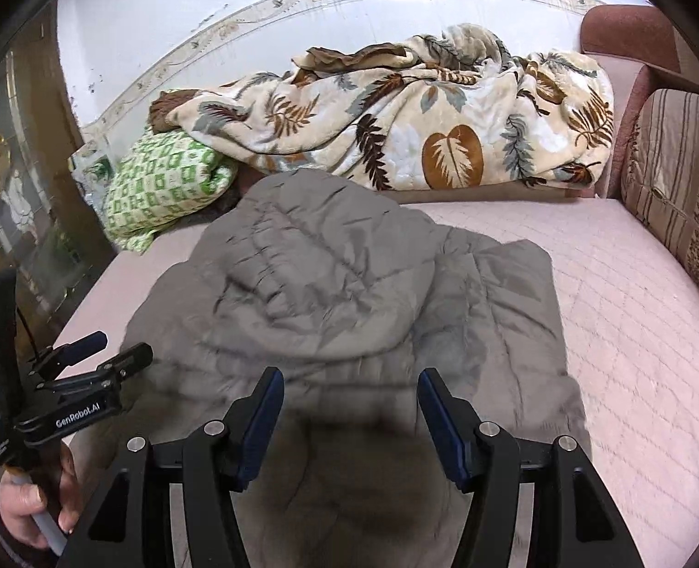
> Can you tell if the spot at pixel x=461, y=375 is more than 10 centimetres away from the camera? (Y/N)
Y.
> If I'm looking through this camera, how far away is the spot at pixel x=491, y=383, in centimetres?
Around 16.6 centimetres.
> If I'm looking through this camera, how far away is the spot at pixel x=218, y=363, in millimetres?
Around 220 millimetres.
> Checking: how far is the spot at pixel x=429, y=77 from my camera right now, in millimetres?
Around 434 millimetres.
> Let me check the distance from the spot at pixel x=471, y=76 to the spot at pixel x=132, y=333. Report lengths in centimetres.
Around 75.0 centimetres.
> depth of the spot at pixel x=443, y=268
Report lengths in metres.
Around 0.220 metres.
